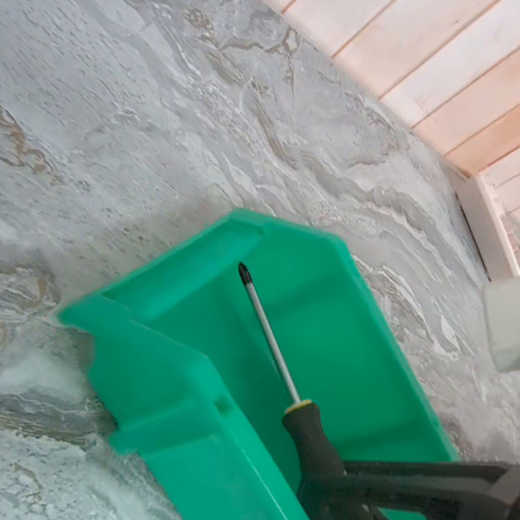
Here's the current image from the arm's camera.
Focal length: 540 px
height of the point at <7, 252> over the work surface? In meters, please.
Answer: 0.000 meters
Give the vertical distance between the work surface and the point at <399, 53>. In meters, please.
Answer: 0.029 meters
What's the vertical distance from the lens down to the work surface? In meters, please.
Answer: 0.229 meters
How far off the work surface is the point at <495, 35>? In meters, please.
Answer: 0.103 meters
